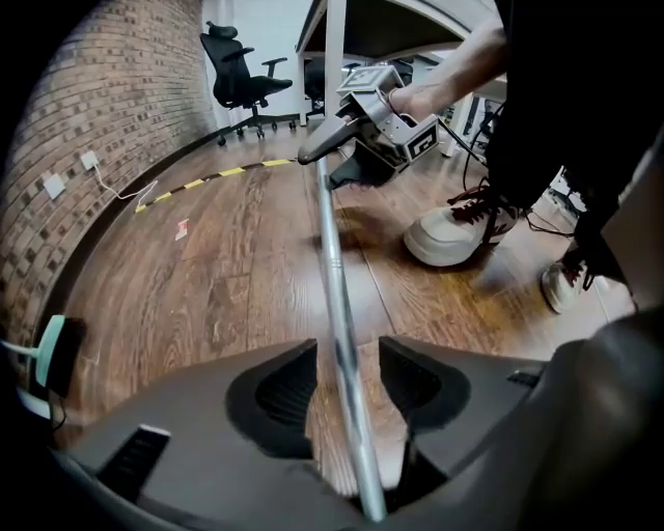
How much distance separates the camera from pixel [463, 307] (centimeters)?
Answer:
approximately 18.2 centimeters
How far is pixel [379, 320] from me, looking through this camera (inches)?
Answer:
approximately 6.9 inches
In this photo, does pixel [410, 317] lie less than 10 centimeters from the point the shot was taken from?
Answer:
nope
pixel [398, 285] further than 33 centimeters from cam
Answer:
nope
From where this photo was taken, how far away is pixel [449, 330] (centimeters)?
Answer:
approximately 16.5 centimeters
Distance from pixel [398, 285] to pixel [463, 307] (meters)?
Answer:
approximately 0.101 meters
